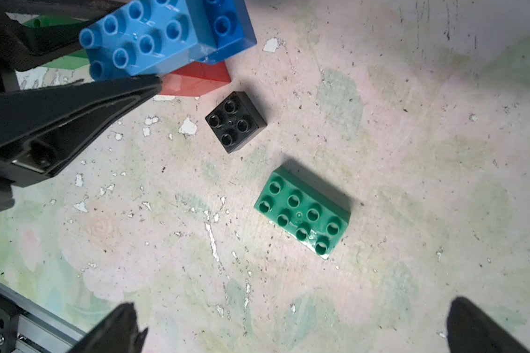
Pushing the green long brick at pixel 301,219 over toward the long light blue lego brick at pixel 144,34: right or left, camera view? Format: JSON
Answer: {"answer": "left"}
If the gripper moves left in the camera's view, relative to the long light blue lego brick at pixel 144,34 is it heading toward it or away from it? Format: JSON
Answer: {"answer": "toward it"}
